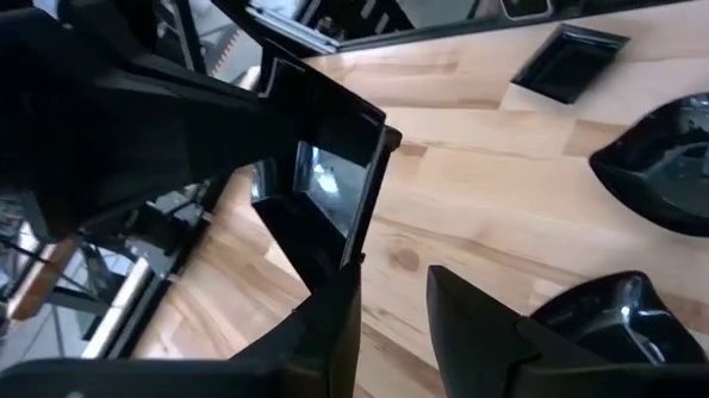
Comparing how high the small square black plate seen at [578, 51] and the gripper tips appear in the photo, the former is higher.
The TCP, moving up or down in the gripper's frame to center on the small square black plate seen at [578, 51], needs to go 0.076 m up.
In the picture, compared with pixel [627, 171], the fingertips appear lower.
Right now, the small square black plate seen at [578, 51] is 0.306 m from the gripper tips.
